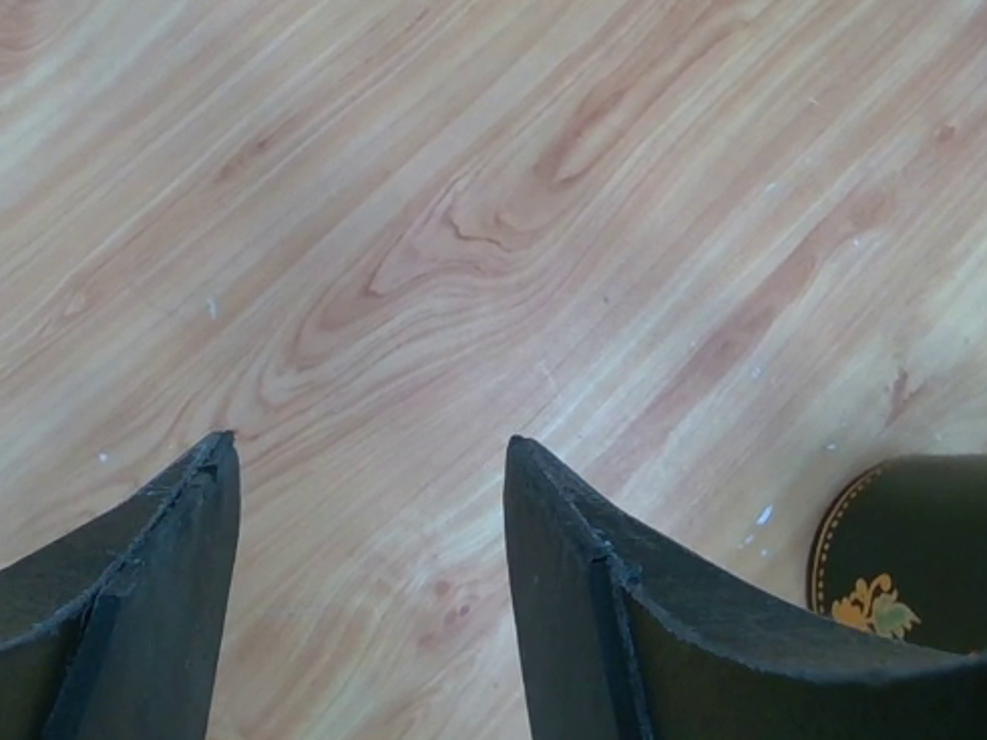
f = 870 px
State whether the dark green mug at (979, 549) appears left or right of the gripper.

Right for the dark green mug at (979, 549).

How much farther forward along the tool axis is the dark green mug at (979, 549) than the fingertips (cm)? Roughly is fine.

Approx. 3 cm.

